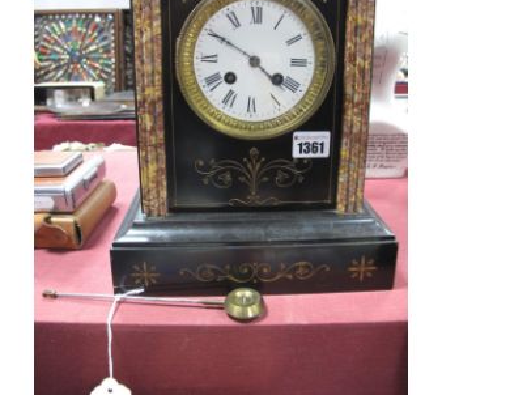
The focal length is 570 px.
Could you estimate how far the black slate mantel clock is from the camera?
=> 49.1 centimeters.
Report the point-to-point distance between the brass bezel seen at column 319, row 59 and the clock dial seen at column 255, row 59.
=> 5.5 centimeters.
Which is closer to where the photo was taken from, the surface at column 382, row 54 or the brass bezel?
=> The brass bezel.
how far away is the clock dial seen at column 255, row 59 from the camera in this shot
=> 48.4 centimeters.
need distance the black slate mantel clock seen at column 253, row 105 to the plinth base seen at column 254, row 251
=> 12.5 centimeters.
